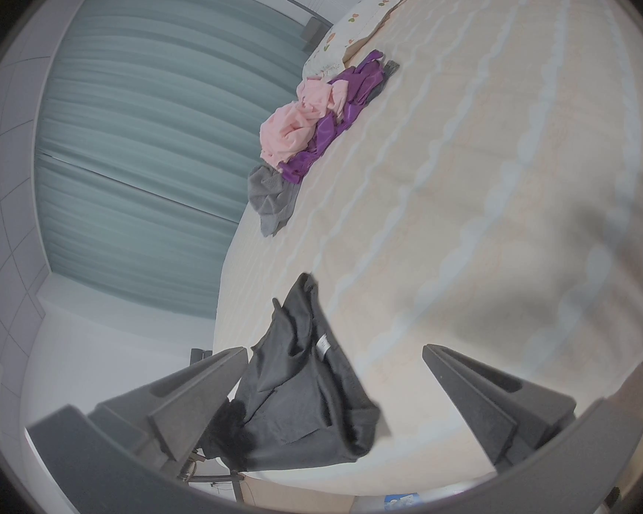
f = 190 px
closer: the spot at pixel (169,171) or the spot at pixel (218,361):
the spot at pixel (218,361)
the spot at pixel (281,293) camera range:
34.6 cm
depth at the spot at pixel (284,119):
32.6 cm
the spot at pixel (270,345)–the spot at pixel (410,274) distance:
26.0 cm
